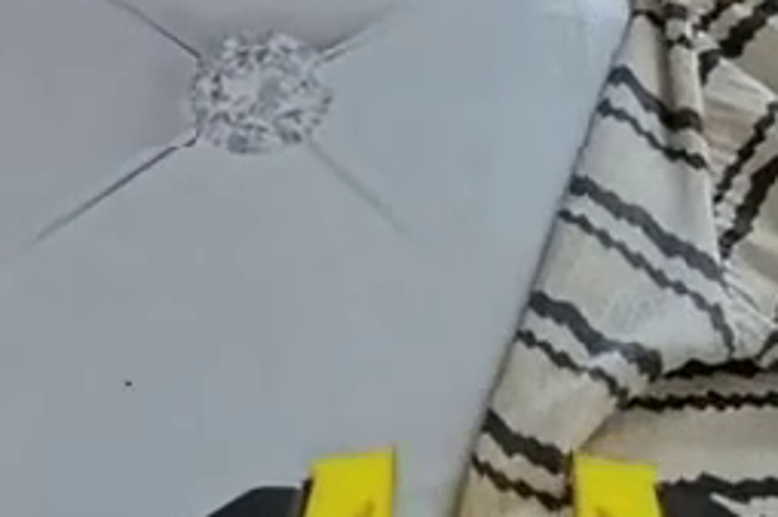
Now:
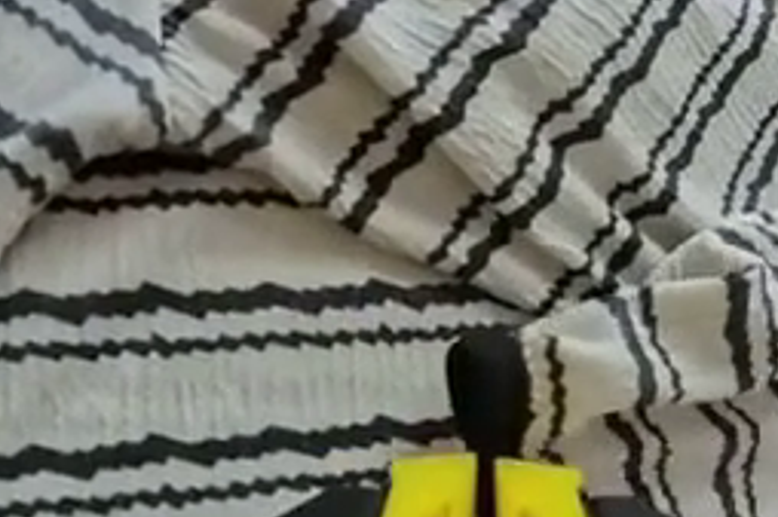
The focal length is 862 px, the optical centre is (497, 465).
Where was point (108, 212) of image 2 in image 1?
[672, 410]
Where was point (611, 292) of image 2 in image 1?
out of view
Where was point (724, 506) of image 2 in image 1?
out of view
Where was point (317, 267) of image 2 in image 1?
out of view
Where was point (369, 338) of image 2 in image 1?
out of view
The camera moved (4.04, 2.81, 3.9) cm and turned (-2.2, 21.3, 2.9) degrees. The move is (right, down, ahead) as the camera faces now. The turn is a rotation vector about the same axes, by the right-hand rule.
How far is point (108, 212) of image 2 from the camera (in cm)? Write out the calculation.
Same point in image 1: (672, 410)
Lens distortion: too large to triangulate
Depth: about 14.8 cm
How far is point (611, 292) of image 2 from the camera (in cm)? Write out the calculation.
Same point in image 1: out of view, so can't triangulate
Depth: about 19.1 cm
